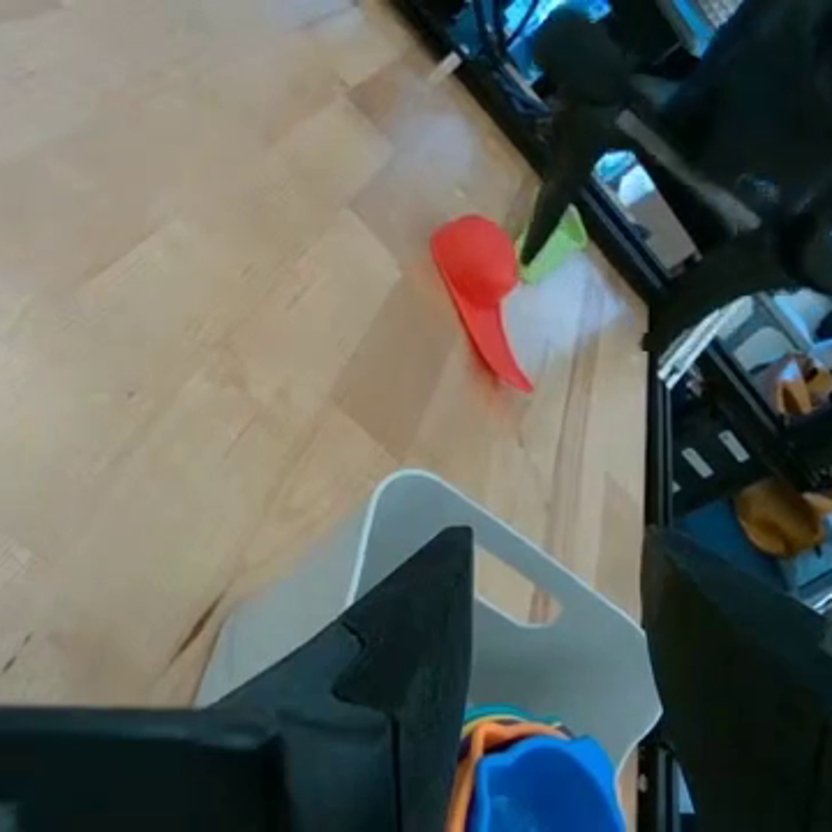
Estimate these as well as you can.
<question>Report the distance the blue cup seen at (537, 775) lies ahead of the fingertips along the gripper's heading.</question>
<answer>0.072 m</answer>
<question>Teleop check: in the wrist view, should I jog up or down to line up with the blue cup seen at (537, 775), and how far?</question>
<answer>down: 0.114 m</answer>
